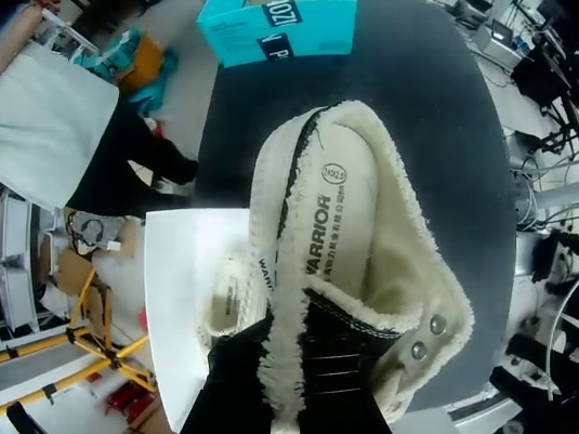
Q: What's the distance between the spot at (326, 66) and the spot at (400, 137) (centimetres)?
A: Close to 21.5 cm.
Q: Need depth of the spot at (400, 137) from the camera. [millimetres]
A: Looks like 368 mm.
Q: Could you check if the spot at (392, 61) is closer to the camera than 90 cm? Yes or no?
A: yes
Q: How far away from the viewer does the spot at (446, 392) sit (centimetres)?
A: 29.2 cm, roughly.
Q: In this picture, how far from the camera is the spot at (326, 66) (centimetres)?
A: 40.2 cm from the camera.
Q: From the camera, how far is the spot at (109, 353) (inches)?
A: Around 30.0 in.
